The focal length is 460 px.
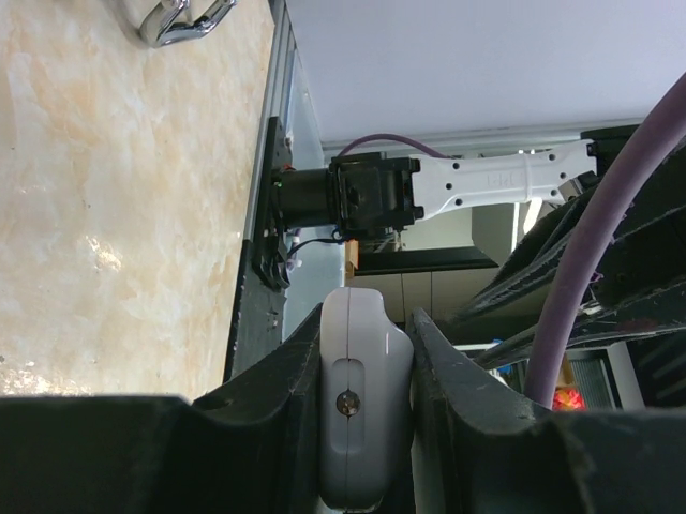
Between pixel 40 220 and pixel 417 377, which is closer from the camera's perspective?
pixel 417 377

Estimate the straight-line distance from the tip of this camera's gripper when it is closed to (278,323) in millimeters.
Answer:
357

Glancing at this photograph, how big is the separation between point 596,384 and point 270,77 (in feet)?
12.371

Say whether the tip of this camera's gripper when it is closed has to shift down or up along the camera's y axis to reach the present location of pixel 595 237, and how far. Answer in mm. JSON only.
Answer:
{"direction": "up", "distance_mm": 24}

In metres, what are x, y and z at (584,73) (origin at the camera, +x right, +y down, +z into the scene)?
(0.399, -0.303, 0.737)

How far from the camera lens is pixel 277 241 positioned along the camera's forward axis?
475 mm

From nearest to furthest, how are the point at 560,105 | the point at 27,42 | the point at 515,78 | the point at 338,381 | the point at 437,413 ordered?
the point at 437,413, the point at 338,381, the point at 27,42, the point at 515,78, the point at 560,105

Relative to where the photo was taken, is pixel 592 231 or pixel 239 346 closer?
pixel 592 231

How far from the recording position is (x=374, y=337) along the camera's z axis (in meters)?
0.096

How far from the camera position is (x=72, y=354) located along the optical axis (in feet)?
0.655

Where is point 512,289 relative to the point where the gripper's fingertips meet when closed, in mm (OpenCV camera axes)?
(56, -7, 23)

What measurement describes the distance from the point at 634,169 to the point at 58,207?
206 millimetres

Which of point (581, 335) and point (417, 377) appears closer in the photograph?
point (417, 377)

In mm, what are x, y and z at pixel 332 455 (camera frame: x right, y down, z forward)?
(-2, 39, 91)

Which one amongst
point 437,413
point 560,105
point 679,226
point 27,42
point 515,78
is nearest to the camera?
point 437,413

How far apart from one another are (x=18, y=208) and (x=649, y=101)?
948 millimetres

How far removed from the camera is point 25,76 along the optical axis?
18.4 cm

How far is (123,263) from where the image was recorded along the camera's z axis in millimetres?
241

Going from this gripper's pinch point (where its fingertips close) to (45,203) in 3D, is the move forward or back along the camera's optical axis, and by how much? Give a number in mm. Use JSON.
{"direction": "forward", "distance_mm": 42}

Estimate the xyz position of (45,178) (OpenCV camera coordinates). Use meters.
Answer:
(-0.119, -0.031, 0.191)

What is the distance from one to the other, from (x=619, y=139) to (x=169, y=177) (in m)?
0.430

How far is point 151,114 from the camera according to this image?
10.86 inches

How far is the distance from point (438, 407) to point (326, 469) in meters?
0.032

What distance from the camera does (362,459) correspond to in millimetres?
90

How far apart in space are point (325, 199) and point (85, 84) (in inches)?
10.85

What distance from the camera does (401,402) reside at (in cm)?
9.6

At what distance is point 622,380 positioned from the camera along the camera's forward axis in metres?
3.384
